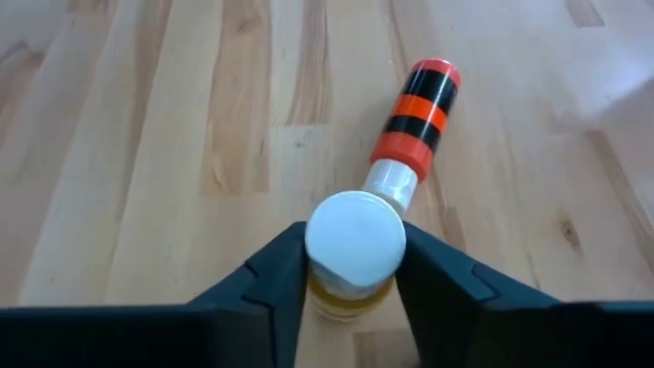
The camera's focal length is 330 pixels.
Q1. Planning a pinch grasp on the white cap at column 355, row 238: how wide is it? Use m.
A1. 0.029 m

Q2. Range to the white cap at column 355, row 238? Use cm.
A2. 9.2 cm

